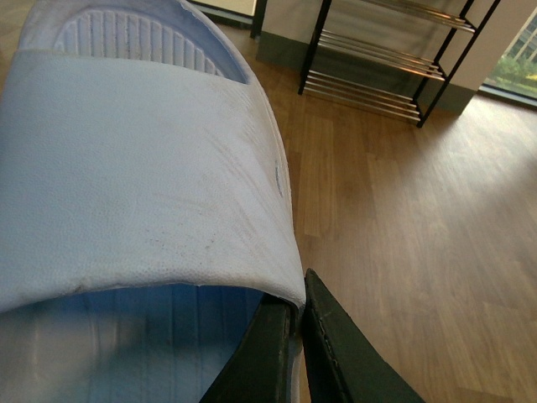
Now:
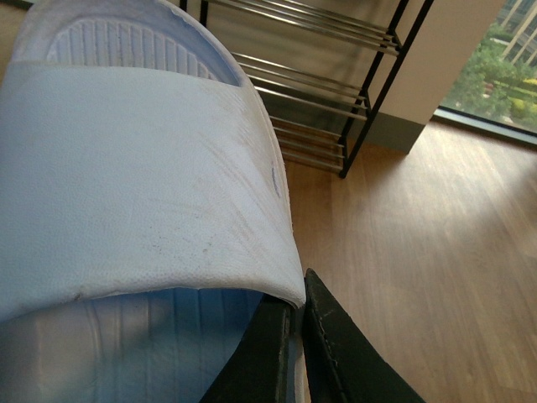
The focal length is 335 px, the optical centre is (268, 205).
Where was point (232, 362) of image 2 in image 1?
on the gripper
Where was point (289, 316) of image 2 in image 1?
on the gripper
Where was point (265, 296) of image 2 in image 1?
on the gripper
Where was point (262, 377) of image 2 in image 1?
on the gripper
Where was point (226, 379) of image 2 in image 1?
on the gripper
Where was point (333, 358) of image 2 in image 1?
on the gripper
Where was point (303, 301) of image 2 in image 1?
on the gripper
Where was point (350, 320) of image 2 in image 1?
on the gripper
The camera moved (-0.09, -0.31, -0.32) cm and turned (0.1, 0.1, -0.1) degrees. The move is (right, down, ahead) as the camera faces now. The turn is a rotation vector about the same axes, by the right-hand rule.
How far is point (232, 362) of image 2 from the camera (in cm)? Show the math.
In image 1: it moves with the camera, so can't triangulate
Depth: about 6.3 cm
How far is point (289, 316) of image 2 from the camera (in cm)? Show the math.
In image 1: it moves with the camera, so can't triangulate
Depth: about 7.6 cm
